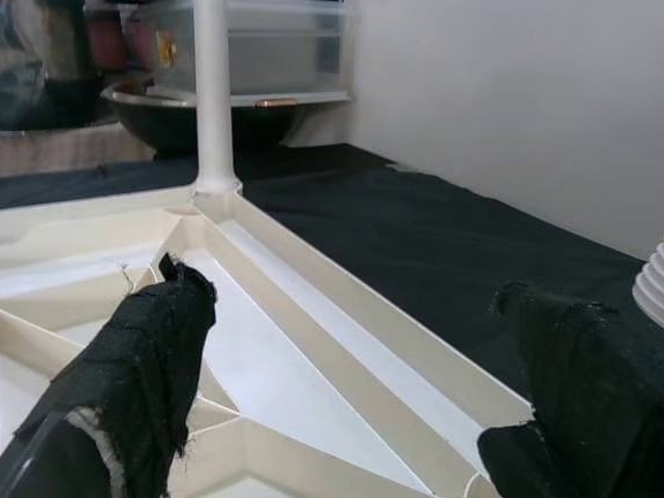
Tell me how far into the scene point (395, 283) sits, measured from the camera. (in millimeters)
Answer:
Roughly 394 millimeters.
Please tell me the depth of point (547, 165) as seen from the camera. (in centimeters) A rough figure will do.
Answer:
Roughly 57 centimeters.
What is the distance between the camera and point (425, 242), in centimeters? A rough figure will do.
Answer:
Roughly 48 centimeters.
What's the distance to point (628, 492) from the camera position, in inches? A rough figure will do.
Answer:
Roughly 3 inches.
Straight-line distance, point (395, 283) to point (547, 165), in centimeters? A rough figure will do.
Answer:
Roughly 30 centimeters.
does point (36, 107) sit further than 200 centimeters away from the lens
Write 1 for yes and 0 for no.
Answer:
0
